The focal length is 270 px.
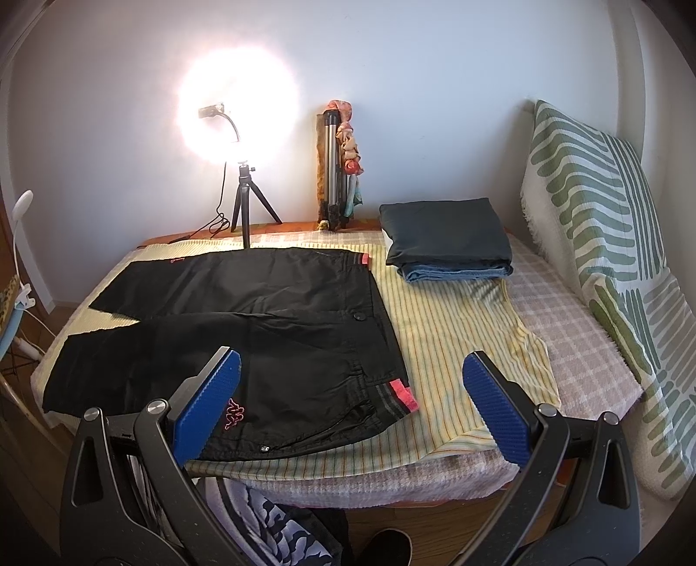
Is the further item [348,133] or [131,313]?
[348,133]

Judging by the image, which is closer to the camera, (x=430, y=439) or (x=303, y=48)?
(x=430, y=439)

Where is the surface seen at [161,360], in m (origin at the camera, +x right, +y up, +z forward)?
(-0.265, -0.119, 0.300)

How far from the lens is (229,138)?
0.58 m

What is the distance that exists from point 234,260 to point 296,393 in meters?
0.36

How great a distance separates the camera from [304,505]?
0.20 metres

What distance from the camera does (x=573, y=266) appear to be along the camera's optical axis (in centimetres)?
48.0

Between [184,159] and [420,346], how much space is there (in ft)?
2.46

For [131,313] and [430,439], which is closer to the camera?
[430,439]

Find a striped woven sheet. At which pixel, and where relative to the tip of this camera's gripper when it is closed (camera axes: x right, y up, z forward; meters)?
[457,348], offset (0.149, -0.064, 0.213)

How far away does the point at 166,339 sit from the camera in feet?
1.06

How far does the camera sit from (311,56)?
0.48m

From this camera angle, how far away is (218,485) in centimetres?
18.7

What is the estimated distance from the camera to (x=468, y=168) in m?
0.66

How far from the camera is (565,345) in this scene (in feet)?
1.09

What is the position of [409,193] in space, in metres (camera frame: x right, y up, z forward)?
(0.168, 0.227, 0.702)

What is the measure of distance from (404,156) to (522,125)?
0.39 meters

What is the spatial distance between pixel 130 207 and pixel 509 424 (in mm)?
1026
